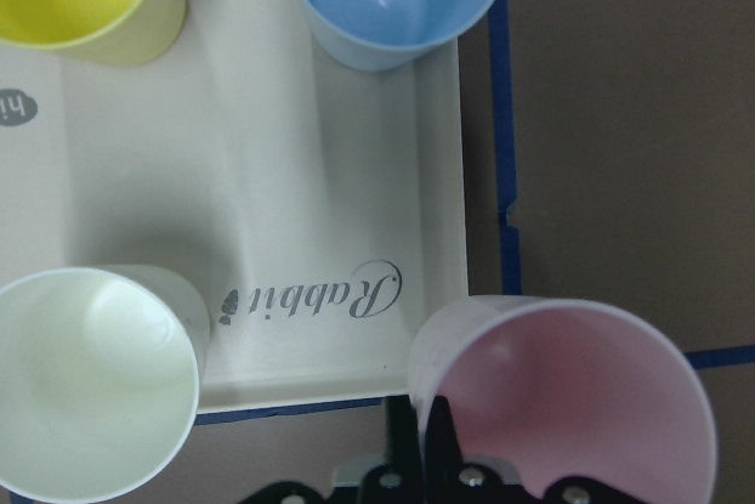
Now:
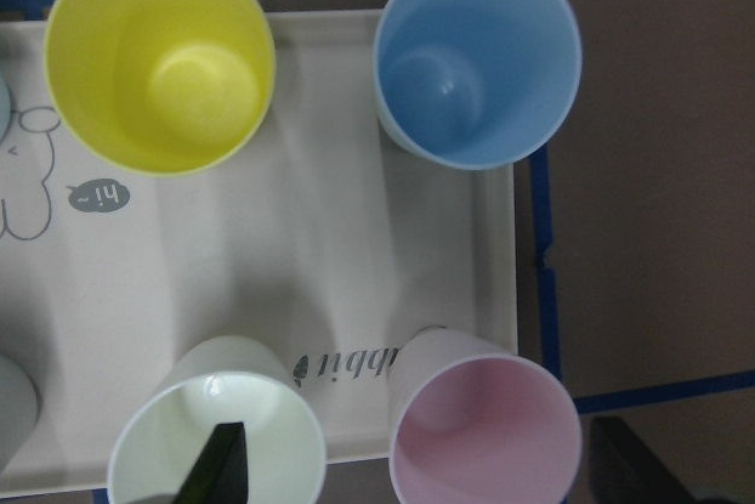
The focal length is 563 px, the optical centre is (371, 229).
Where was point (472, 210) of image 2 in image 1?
[416, 133]
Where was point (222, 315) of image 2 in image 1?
[141, 244]
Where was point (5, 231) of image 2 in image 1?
out of view
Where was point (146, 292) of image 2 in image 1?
[55, 216]
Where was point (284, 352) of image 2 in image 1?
[206, 285]
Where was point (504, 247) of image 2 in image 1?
[451, 174]
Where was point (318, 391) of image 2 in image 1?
[248, 330]
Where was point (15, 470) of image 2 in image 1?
out of view
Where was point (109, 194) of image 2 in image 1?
[15, 107]
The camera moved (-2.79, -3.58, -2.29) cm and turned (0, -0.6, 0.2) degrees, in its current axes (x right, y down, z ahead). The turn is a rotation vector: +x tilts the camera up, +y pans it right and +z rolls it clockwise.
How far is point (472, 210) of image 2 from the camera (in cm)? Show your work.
Match in image 1: (416, 133)
Lens distortion: small
Without the rotation = (416, 133) rotated by (0, 0.6, -0.2) degrees = (422, 133)
Shift in y = 133 - 210 = -77 px
Pixels from centre = 133 - 229 = -96 px
Depth = (focal length * move down - pixels from centre * move ahead) / shift = (563 * (-3.58) - (-96) * (-2.29)) / (-77) = (-2015.54 - 219.84) / (-77) = -2235.38 / (-77) = 29.0 cm
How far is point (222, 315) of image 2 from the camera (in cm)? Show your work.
Match in image 1: (141, 244)
Lens distortion: small
Without the rotation = (141, 244) rotated by (0, 0.6, -0.2) degrees = (148, 245)
Shift in x = 148 - 222 = -74 px
Pixels from centre = 148 - 371 = -223 px
Depth = (focal length * move right - pixels from centre * move ahead) / shift = (563 * (-2.79) - (-223) * (-2.29)) / (-74) = (-1570.77 - 510.67) / (-74) = -2081.44 / (-74) = 28.1 cm
